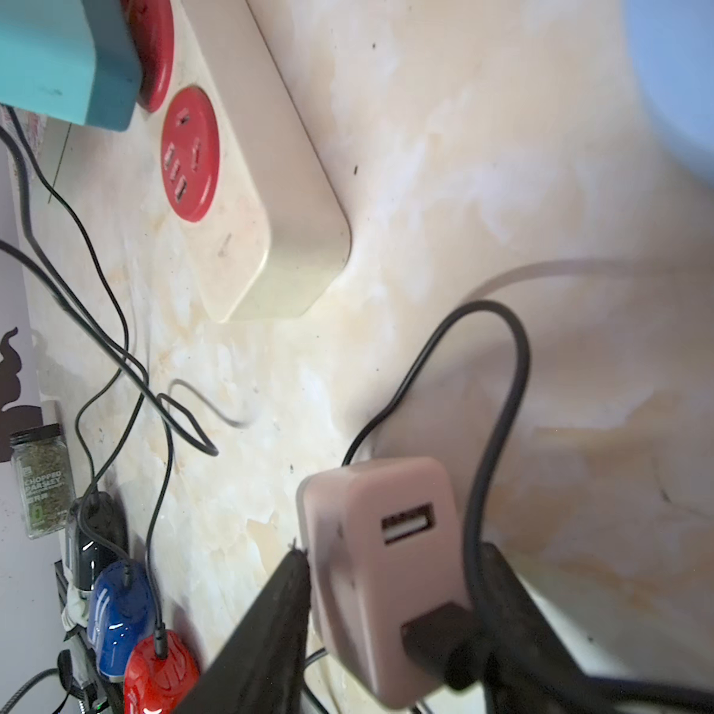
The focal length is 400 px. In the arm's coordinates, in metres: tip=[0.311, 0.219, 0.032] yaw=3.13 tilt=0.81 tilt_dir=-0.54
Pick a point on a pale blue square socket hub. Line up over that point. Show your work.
Pale blue square socket hub: pixel (43, 55)
Where the gripper would land: (393, 572)
Error right in the image ≈ -0.089 m
Error up in the image ≈ 0.122 m
Image right, in the arm's axes = (cos(yaw), sin(yaw)) = (cos(3.13), sin(3.13)) = (-1.000, 0.012)
Image up, in the arm's axes = (-sin(yaw), cos(yaw)) = (-0.012, -1.000)
Move = error right × image right + error up × image up = -0.089 × (-1.000, 0.012) + 0.122 × (-0.012, -1.000) = (0.088, -0.123) m
New position = tip + move = (0.311, 0.219) + (0.088, -0.123) = (0.399, 0.096) m
Length of the move = √(0.088² + (-0.123)²) = 0.151 m
Lined up to begin with (within 0.02 m)? 0.151 ≥ 0.02, so no
